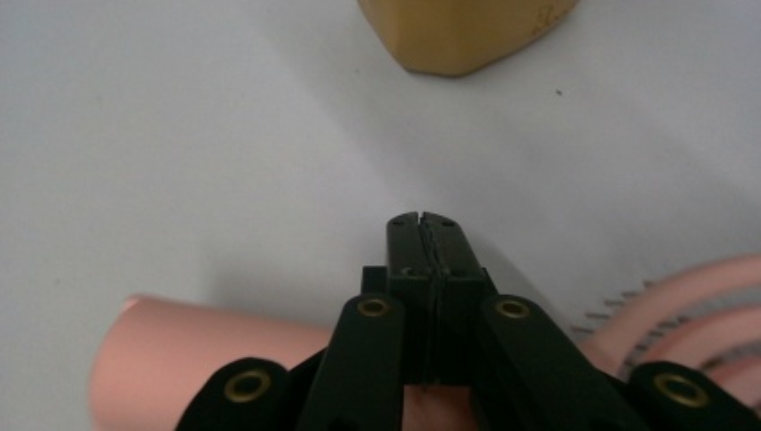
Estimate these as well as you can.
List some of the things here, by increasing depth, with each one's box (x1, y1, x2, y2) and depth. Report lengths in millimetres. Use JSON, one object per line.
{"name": "pink hair brush", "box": [580, 255, 761, 409], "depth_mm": 102}
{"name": "yellow bottle", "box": [359, 0, 578, 75], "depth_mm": 121}

